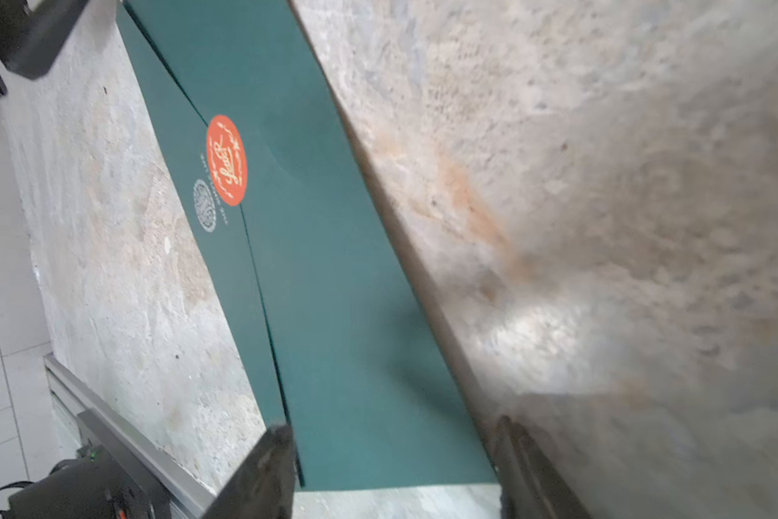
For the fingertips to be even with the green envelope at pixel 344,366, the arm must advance 0.033 m.
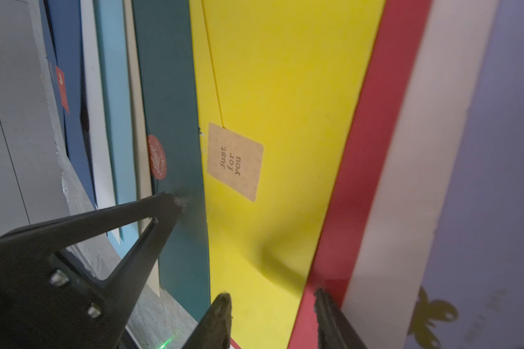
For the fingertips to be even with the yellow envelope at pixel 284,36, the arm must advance 0.029 m.
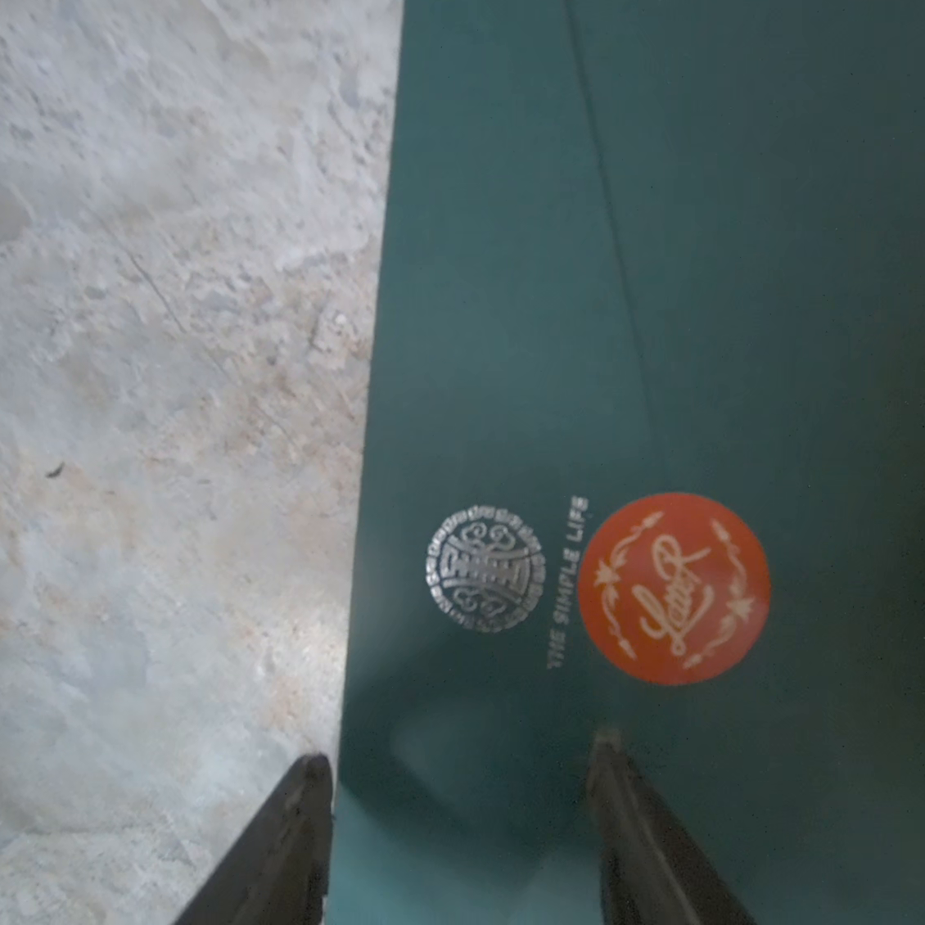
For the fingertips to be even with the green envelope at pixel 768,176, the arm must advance 0.040 m.
